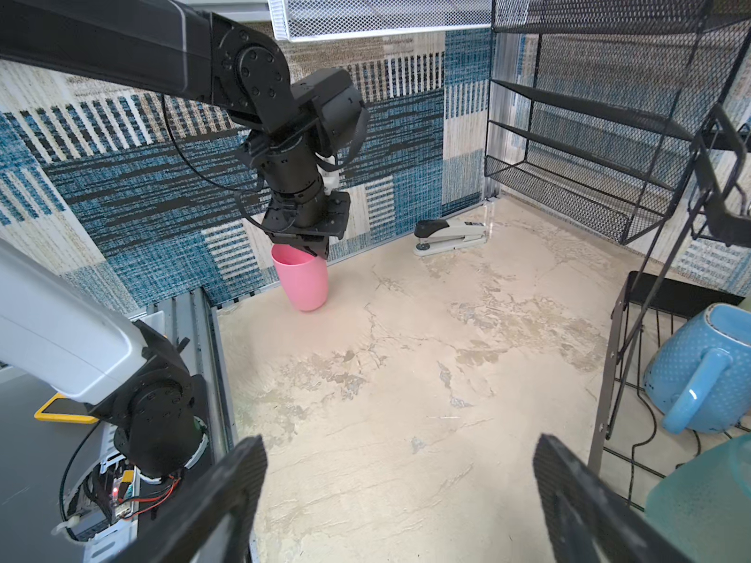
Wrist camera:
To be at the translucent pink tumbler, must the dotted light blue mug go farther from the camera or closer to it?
farther

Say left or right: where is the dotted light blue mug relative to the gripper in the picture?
right

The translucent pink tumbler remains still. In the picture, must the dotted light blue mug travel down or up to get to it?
up

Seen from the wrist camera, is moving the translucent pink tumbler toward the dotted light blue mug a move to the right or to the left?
right

